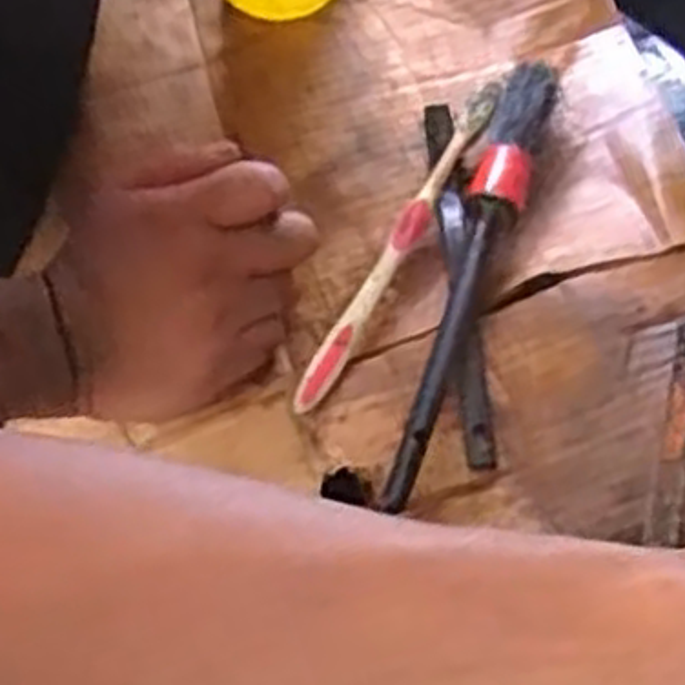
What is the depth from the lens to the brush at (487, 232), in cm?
51.0
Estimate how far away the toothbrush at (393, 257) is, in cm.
52.9
